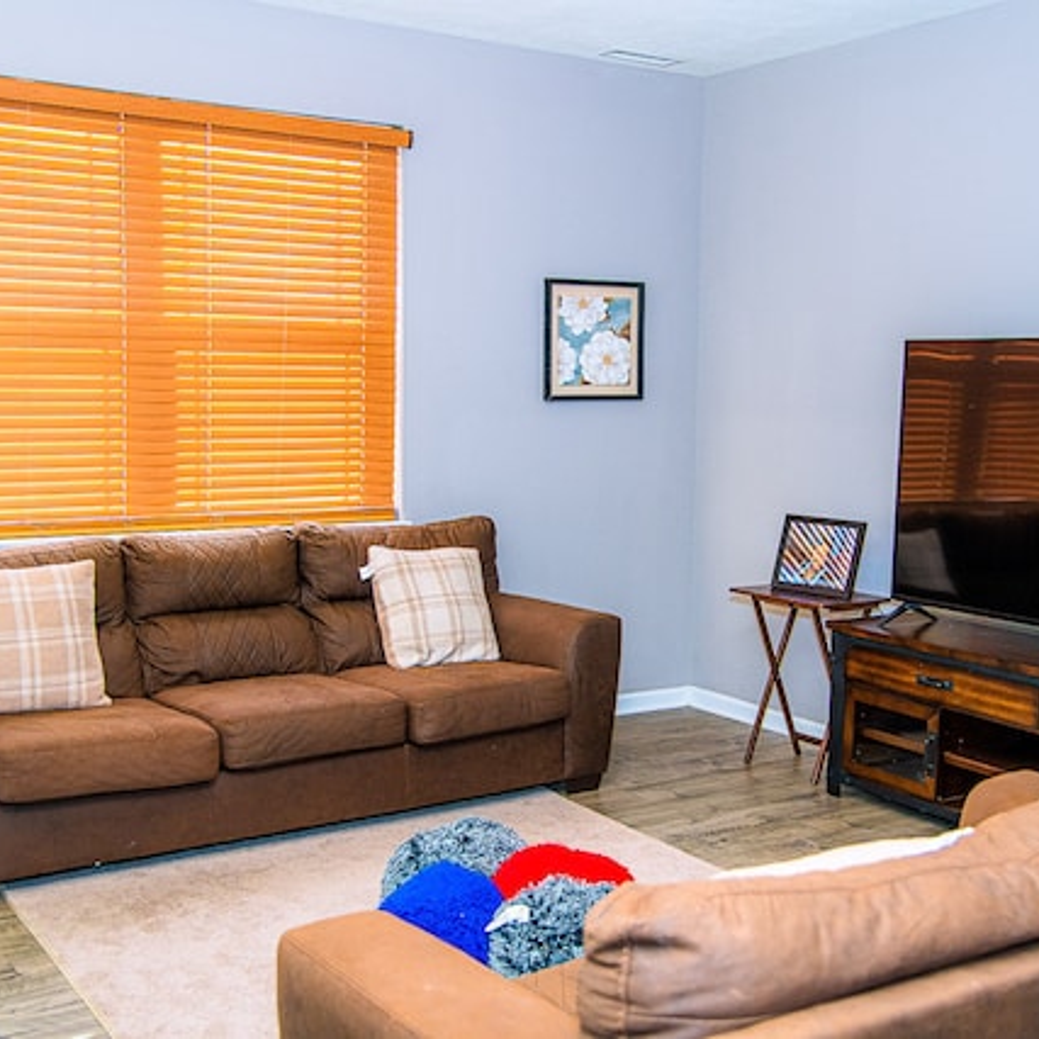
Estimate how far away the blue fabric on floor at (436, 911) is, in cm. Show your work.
Opposite edges: (381, 900), (489, 956)
Real span ≈ 22.0 cm
Span in the image = sqrt((489 - 381)^2 + (956 - 900)^2) = 122 px
Focal length ≈ 1450 px
Depth = focal length * real span / span in the image = 1450 * 22.0 / 122 = 261.5 cm
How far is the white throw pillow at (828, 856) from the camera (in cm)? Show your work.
Opposite edges: (713, 877), (973, 830)
Real span ≈ 35.5 cm
Span in the image = sqrt((973 - 713)^2 + (877 - 830)^2) = 264 px
Depth = focal length * real span / span in the image = 1450 * 35.5 / 264 = 195.0 cm
